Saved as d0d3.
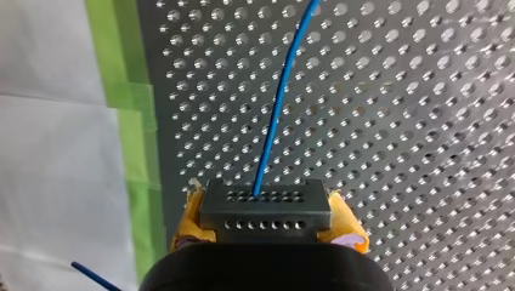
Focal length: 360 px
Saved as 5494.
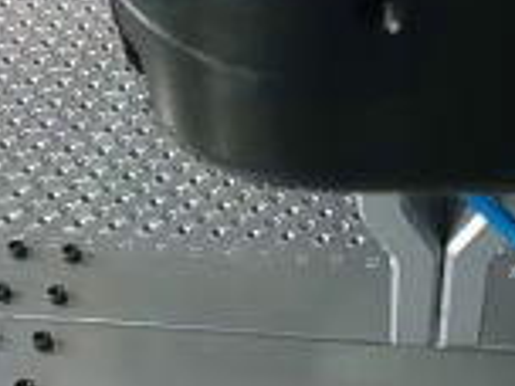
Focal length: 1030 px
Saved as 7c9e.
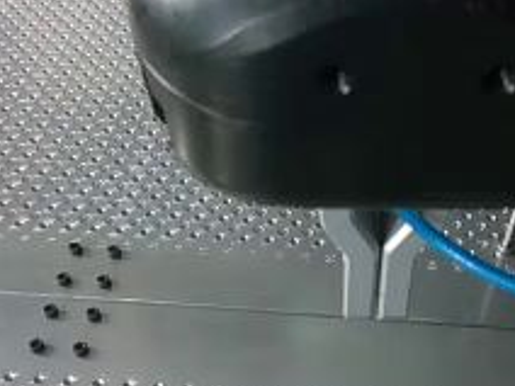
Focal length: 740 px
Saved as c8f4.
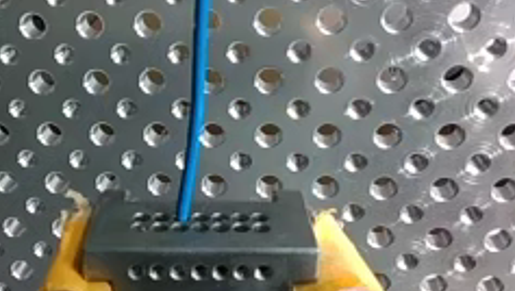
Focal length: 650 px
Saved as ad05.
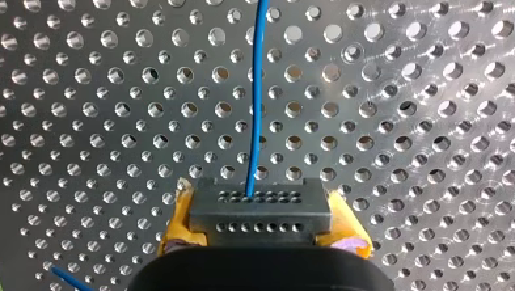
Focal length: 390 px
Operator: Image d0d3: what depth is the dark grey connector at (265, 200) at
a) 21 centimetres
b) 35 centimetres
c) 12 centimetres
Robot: c
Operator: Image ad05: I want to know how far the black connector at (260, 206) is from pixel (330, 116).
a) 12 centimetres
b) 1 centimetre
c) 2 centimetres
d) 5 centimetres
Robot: a
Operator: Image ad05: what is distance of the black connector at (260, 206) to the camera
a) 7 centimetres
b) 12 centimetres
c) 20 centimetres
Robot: b
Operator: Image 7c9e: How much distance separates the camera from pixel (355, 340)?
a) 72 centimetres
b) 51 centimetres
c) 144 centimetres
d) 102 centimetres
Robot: b
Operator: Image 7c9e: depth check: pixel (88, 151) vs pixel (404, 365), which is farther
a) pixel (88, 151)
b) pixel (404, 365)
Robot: a
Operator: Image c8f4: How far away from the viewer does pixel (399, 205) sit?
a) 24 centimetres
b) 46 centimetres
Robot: a
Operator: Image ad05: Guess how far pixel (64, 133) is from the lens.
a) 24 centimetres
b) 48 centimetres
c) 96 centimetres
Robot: a
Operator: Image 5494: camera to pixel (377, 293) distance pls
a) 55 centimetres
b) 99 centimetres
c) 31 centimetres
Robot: a
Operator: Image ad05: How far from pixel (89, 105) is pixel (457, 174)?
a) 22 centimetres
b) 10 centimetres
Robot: a
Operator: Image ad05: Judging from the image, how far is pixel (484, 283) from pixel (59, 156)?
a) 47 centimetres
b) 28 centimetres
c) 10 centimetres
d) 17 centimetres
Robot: b
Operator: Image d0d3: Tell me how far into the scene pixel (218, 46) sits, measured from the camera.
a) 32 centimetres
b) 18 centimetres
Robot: a
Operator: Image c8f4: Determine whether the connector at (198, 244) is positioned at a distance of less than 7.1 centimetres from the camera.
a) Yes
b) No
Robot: b
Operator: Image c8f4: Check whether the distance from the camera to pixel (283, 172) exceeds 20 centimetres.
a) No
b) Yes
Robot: b
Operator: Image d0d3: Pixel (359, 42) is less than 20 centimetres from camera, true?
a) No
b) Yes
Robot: a
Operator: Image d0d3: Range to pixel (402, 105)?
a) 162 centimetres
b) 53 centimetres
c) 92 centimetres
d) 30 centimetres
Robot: d
